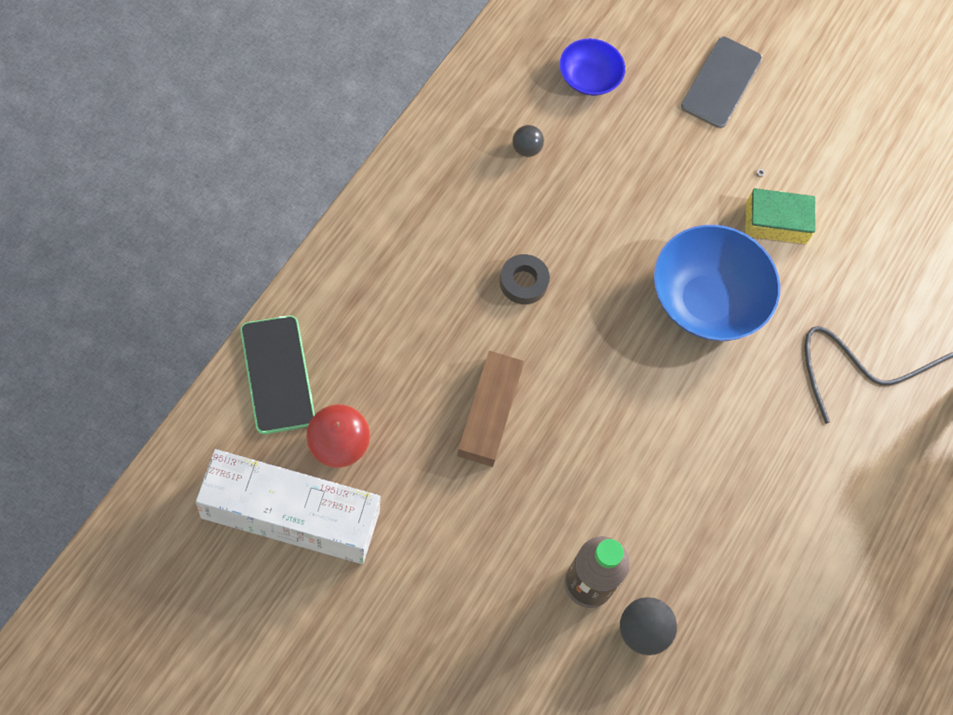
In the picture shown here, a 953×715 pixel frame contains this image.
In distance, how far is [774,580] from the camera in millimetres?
1674

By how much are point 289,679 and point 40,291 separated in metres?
1.36

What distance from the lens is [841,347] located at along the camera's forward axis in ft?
5.91

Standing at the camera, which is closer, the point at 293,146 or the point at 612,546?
the point at 612,546

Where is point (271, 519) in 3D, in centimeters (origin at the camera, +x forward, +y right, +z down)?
(157.9, -23.6, 18.6)

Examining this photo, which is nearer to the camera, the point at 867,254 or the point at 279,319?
the point at 279,319

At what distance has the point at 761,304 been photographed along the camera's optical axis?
1.79m

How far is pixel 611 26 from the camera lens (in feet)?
6.48

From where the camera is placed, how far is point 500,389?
1.71m

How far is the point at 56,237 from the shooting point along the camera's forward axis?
2721 millimetres

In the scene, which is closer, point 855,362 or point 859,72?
point 855,362

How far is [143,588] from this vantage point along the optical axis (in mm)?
1604

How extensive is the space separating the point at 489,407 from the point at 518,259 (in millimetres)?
215

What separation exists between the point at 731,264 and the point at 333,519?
2.087 feet

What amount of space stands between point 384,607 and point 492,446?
9.19 inches

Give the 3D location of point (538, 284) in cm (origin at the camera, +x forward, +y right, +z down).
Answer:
(178.2, 8.0, -9.5)

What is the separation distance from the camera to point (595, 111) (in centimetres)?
191.6
